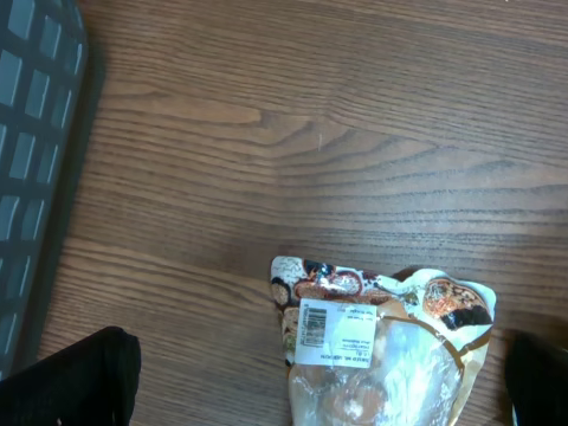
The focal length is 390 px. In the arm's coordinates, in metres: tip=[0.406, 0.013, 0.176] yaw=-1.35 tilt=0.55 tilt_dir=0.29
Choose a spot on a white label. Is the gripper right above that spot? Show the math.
White label: pixel (335, 324)
Going straight down, the gripper lands at: (325, 287)
Offset right in the picture: about 0.006 m
Offset up in the picture: about -0.022 m
Picture right, in the arm's axes = (cos(yaw), sin(yaw)) = (cos(-1.35), sin(-1.35)) = (0.219, -0.976)
Picture up, in the arm's axes = (-sin(yaw), cos(yaw)) = (0.976, 0.219)
Move = offset right * picture right + offset up * picture up = 0.006 * (0.219, -0.976) + (-0.022) * (0.976, 0.219) = (-0.020, -0.011) m
Target = tip + move = (0.406, 0.013) + (-0.020, -0.011) = (0.386, 0.002) m
Distance to move = sqrt((-0.020)^2 + (-0.011)^2) = 0.023 m
Lined up (within 0.02 m)? 0.023 >= 0.02, so no
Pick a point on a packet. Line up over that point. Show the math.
Packet: pixel (385, 336)
Going straight down, the gripper lands at: (325, 287)
Offset right in the picture: about 0.038 m
Offset up in the picture: about -0.030 m
Picture right, in the arm's axes = (cos(yaw), sin(yaw)) = (cos(-1.35), sin(-1.35)) = (0.219, -0.976)
Picture up, in the arm's axes = (-sin(yaw), cos(yaw)) = (0.976, 0.219)
Move = offset right * picture right + offset up * picture up = 0.038 * (0.219, -0.976) + (-0.030) * (0.976, 0.219) = (-0.021, -0.044) m
Target = tip + move = (0.406, 0.013) + (-0.021, -0.044) = (0.385, -0.031) m
Distance to move = sqrt((-0.021)^2 + (-0.044)^2) = 0.049 m
Lined up to begin with (within 0.02 m)? 0.049 >= 0.02, so no
